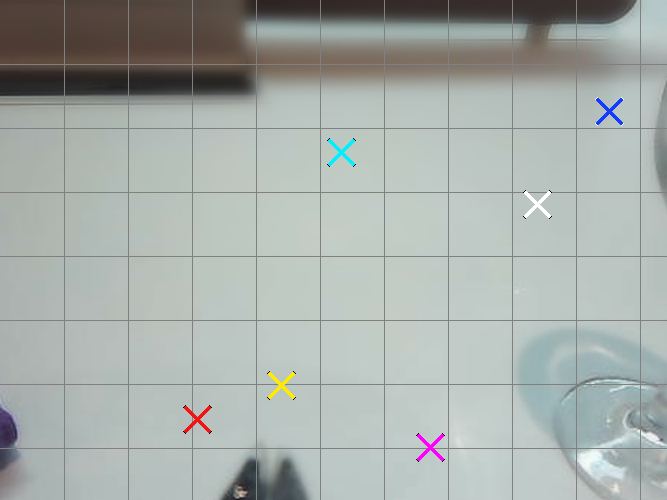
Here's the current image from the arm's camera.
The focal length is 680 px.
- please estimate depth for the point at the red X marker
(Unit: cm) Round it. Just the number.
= 28
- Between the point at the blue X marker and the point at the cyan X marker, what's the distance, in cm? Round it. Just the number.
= 25
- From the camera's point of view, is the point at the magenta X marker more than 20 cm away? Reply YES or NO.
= YES.
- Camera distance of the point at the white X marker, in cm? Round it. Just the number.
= 44
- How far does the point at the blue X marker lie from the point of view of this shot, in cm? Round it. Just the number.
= 58
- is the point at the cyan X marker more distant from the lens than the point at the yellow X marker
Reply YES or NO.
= YES.
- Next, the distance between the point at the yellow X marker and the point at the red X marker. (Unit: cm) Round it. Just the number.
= 4
